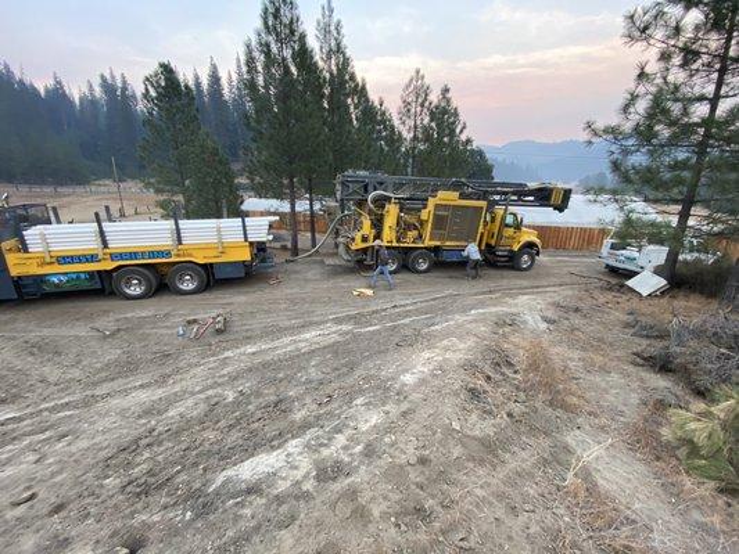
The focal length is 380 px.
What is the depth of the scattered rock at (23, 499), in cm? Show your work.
Edge pixels: (11, 505), (37, 492)
True size ≈ 30.5 cm
Apparent size = √((37 − 11)² + (505 − 492)²) = 29 px
Distance = focal length × true size / apparent size = 380 × 30.5 / 29 = 399.7 cm
